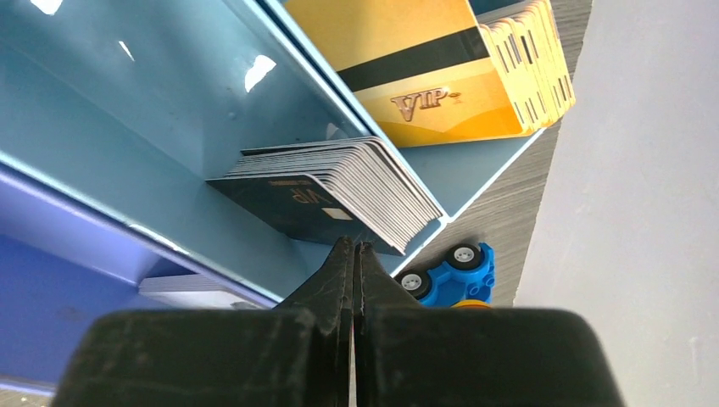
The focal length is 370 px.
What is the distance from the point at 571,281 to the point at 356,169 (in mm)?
325

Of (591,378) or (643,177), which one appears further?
(643,177)

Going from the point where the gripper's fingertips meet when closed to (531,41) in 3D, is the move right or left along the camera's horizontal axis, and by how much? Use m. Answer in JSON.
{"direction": "right", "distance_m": 0.064}

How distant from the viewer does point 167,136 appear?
0.552ft

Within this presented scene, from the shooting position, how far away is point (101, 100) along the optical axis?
151 mm

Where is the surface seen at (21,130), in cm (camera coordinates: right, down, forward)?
(-9.7, -2.1, 10.4)

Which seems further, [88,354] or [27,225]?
[27,225]

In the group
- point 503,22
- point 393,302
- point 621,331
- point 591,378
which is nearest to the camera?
point 591,378

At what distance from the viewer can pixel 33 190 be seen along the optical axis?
0.096m

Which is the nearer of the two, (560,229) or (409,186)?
(409,186)

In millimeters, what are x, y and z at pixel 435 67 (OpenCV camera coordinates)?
(29, -53, 142)

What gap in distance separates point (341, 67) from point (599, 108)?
0.210m

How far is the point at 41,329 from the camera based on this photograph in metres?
0.151

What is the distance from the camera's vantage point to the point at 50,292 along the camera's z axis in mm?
164

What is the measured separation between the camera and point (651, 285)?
27.3cm

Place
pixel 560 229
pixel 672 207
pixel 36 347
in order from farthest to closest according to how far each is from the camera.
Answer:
pixel 560 229
pixel 672 207
pixel 36 347

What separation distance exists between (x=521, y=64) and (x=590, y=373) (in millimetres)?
129

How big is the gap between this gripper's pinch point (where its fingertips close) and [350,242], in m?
0.013

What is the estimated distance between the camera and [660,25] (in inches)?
8.66

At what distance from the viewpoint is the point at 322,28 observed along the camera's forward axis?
15.6cm

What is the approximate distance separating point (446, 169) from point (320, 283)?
0.111 meters

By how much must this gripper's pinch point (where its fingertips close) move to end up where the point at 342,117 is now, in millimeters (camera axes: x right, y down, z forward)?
(-3, -47, -21)

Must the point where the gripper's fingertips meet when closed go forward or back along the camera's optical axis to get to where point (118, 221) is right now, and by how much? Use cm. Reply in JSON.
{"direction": "back", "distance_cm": 4.0}

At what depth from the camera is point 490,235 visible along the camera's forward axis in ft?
1.029

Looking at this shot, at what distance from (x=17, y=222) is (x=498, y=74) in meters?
0.214

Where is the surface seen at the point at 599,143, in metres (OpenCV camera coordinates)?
(0.184, -0.047, 0.281)

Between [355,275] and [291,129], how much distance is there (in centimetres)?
11.1
